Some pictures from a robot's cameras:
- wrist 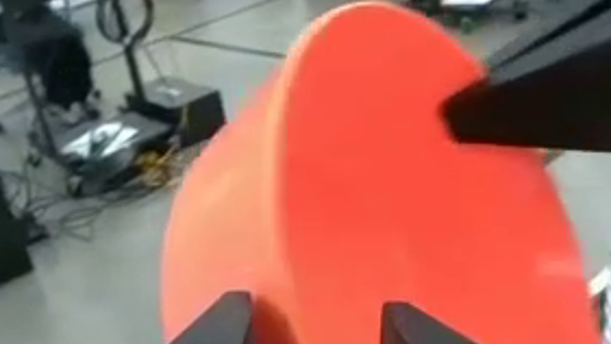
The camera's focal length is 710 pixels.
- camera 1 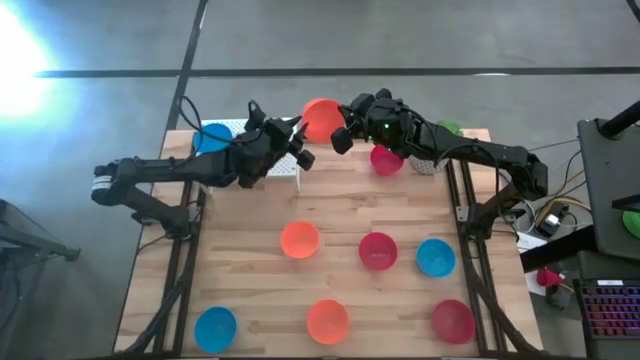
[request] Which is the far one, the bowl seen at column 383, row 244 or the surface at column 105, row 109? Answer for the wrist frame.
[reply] The surface at column 105, row 109.
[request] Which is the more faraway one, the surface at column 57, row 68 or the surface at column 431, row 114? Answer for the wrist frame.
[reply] The surface at column 57, row 68.
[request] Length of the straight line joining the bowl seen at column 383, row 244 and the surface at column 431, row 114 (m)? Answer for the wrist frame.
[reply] 0.04m.
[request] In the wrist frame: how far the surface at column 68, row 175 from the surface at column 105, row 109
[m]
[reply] 0.50m.
